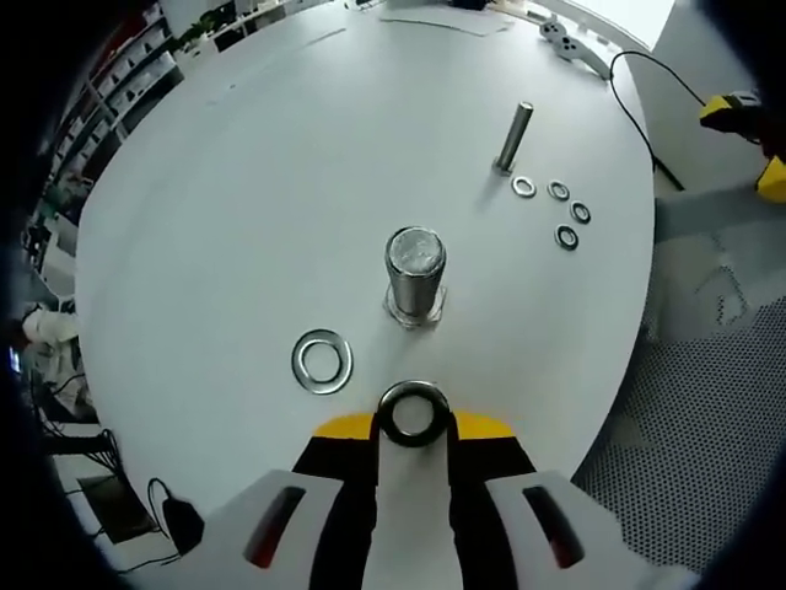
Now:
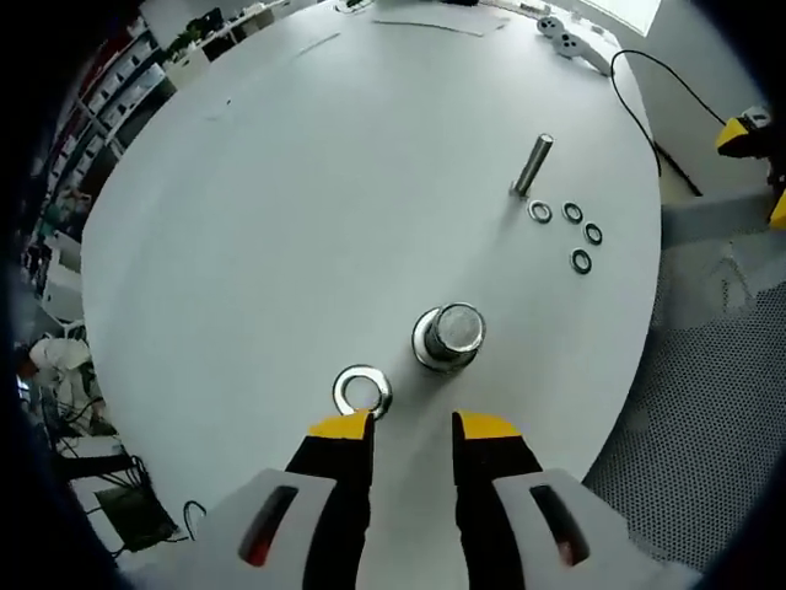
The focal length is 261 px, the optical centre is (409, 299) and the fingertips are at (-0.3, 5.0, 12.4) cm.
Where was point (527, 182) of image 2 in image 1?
[509, 156]
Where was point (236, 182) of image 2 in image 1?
[229, 158]
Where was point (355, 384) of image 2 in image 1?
[314, 350]
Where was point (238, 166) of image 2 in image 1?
[233, 145]
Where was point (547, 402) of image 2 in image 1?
[529, 386]
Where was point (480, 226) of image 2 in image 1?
[461, 201]
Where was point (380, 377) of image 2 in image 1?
[340, 342]
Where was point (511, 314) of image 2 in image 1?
[490, 284]
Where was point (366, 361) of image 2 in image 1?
[327, 327]
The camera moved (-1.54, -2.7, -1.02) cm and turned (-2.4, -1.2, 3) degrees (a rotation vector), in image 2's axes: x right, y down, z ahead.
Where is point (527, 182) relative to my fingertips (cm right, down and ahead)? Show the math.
Same point in image 1: (509, 156)
Lens distortion: too large to triangulate
Depth ≈ 15.6 cm
Right of the camera ≈ 8.2 cm
Down from the camera ≈ -8.2 cm
Offset = (right, down, depth) − fingertips = (8.2, -8.2, 15.6) − (-0.3, 5.0, 12.4) = (8.5, -13.2, 3.2) cm
Between the fingers? no
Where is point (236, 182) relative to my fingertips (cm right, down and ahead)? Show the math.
Same point in image 1: (229, 158)
Lens distortion: too large to triangulate
Depth ≈ 19.3 cm
Right of the camera ≈ -16.9 cm
Down from the camera ≈ -11.4 cm
Offset = (right, down, depth) − fingertips = (-16.9, -11.4, 19.3) − (-0.3, 5.0, 12.4) = (-16.6, -16.4, 6.9) cm
Between the fingers? no
